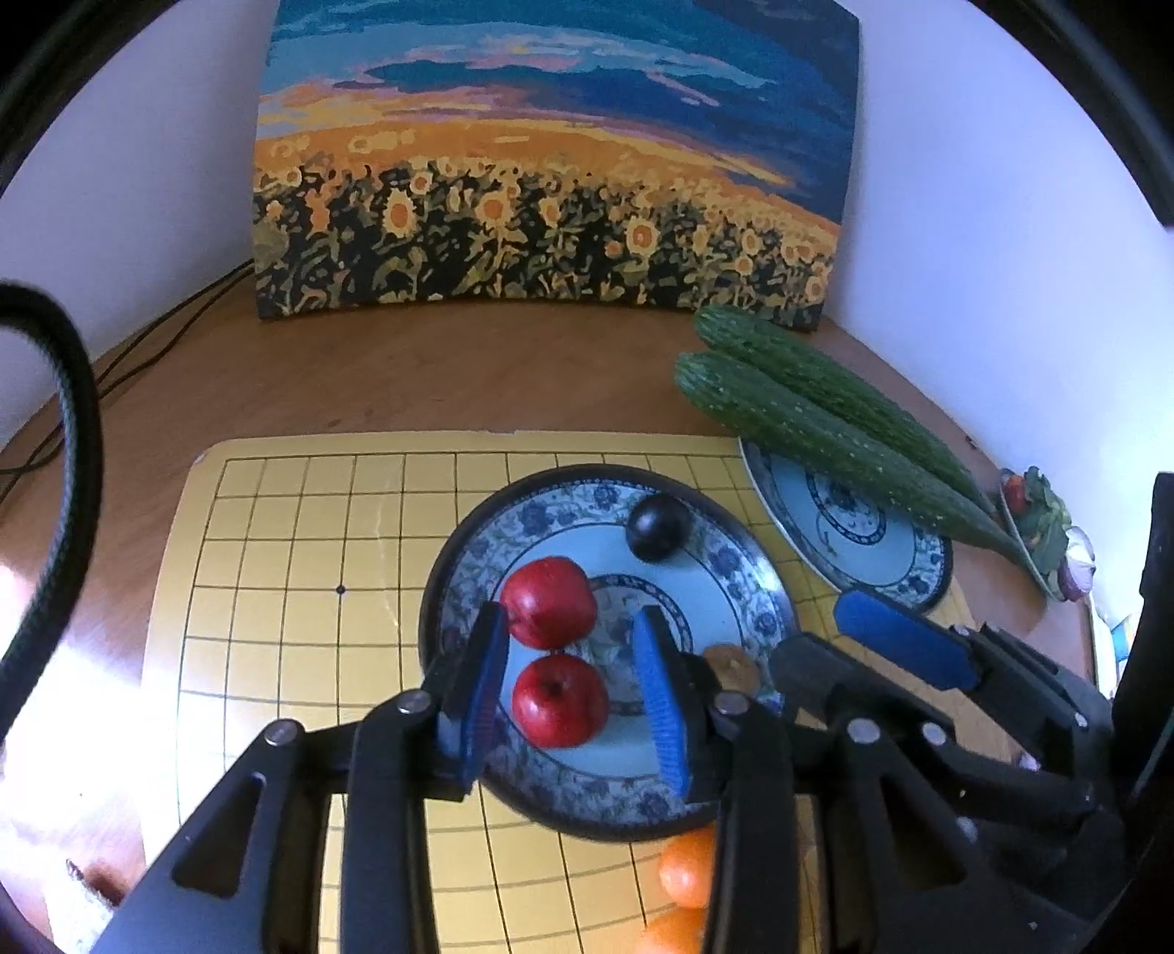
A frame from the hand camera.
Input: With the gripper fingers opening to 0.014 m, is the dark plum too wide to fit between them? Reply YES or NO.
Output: YES
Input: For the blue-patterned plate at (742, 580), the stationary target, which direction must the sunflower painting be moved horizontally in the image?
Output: Right
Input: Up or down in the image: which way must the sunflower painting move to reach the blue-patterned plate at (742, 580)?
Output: Down
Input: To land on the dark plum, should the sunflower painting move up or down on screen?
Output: Down
